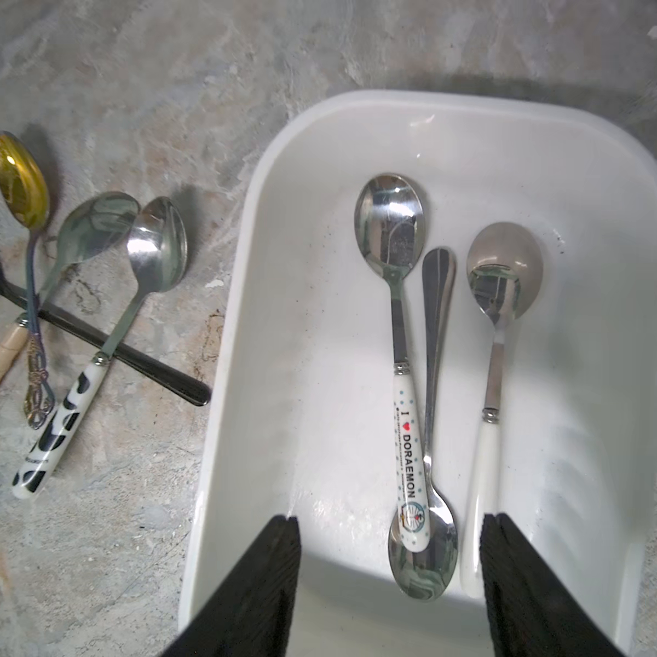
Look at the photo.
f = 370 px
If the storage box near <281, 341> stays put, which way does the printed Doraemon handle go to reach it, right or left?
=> left
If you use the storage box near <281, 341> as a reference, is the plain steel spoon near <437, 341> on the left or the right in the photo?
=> right
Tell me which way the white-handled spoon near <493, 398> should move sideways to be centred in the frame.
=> left
